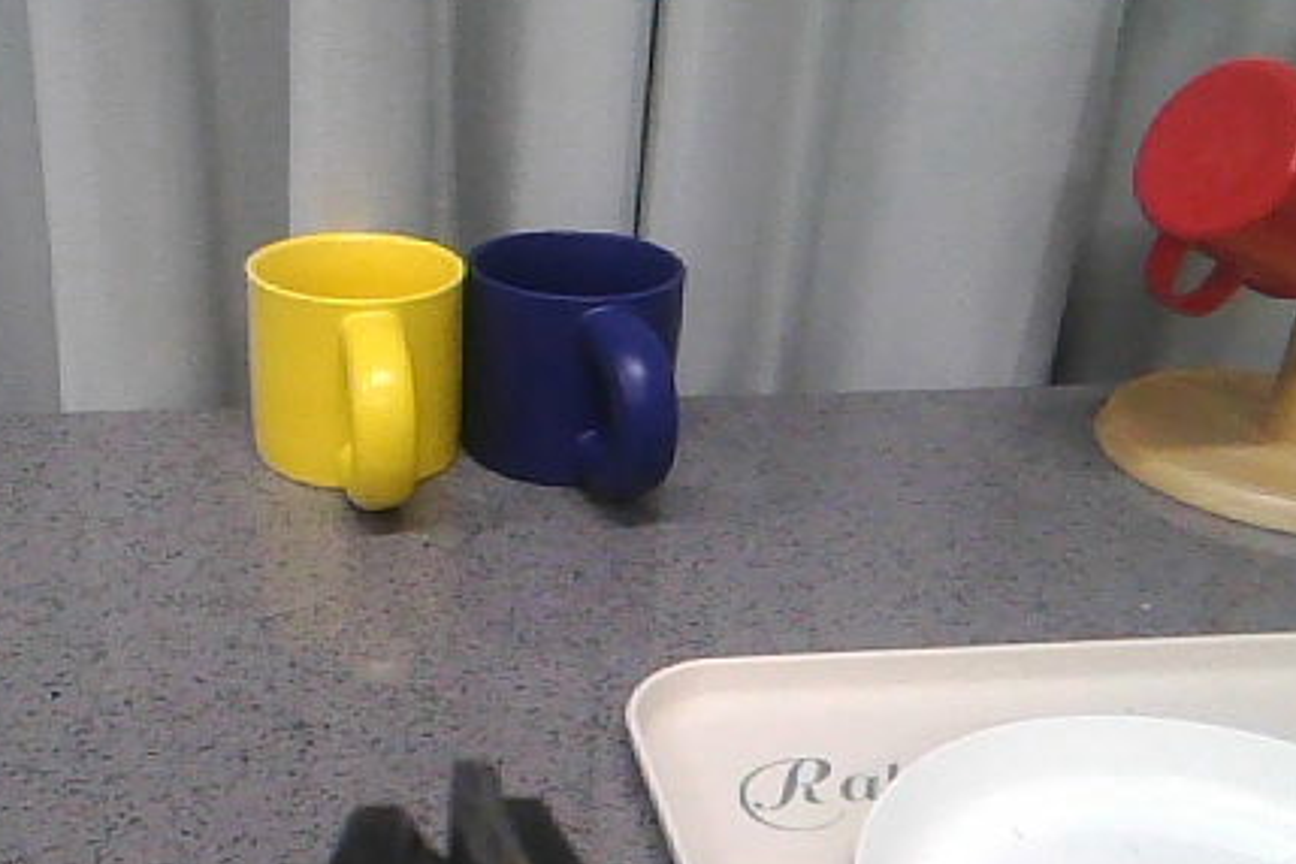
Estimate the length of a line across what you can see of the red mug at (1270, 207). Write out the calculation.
Real size ≈ 8.3 cm
Edge pixels: (1270, 61), (1270, 294)
Size in pixels = 294 - 61 = 233 px
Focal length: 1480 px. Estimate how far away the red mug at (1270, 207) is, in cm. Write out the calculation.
Depth = focal length · real size / size in pixels = 1480 · 8.3 / 233 = 52.7 cm
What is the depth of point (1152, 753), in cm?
42.3
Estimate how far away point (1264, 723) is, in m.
0.460
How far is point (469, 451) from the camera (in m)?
0.624
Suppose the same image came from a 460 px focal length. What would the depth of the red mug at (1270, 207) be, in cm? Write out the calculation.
Depth = focal length · real size / size in pixels = 460 · 8.3 / 233 = 16.4 cm
